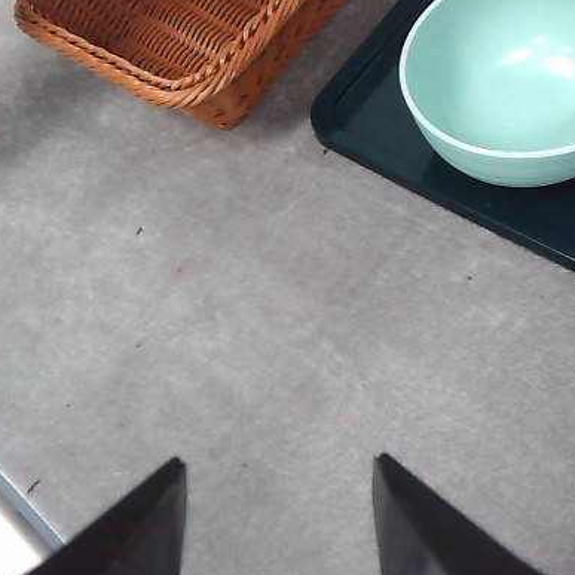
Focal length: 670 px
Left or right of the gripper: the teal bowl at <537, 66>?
Right
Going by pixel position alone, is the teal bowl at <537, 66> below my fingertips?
No
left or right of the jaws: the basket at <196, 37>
Left
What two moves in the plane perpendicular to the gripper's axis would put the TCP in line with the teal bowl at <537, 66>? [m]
Right by 0.139 m and up by 0.067 m
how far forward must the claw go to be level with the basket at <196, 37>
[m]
Roughly 0.390 m
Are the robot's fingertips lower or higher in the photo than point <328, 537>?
Higher
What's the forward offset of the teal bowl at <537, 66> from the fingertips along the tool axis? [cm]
Roughly 27.9 cm
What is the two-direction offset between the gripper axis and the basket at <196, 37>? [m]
Left by 0.054 m and up by 0.084 m
